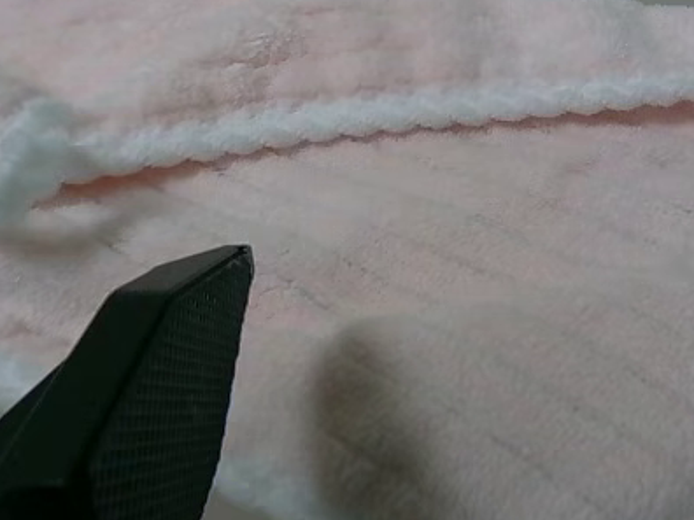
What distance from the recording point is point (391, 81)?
0.573 feet

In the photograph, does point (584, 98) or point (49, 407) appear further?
point (584, 98)

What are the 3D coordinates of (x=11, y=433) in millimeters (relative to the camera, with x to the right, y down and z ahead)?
(-29, 15, 65)

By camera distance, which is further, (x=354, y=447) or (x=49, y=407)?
(x=354, y=447)

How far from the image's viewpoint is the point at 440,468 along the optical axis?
12.1 centimetres

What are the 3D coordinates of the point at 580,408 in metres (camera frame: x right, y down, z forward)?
(0.043, 0.027, 0.125)

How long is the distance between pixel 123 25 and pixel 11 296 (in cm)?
8.7

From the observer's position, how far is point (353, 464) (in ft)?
0.400

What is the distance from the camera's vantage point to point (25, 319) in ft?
0.463

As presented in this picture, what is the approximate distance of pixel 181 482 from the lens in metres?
0.078

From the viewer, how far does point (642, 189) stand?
15.8cm

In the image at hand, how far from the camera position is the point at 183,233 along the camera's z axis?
152 mm

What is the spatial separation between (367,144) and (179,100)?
0.156 feet

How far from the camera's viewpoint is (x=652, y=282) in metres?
0.143

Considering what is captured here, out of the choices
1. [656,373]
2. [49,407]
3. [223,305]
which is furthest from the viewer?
[656,373]

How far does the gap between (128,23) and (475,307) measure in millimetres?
126

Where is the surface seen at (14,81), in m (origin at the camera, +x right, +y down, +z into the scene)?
(-0.085, -0.046, 0.182)

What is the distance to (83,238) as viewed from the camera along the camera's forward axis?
0.150m

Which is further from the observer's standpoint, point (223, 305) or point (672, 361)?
point (672, 361)

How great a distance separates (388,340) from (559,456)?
1.47 inches

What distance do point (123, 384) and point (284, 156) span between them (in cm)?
10.6

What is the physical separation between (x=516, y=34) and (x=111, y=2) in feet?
0.380

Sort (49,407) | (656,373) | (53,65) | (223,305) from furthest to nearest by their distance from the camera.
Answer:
1. (53,65)
2. (656,373)
3. (223,305)
4. (49,407)
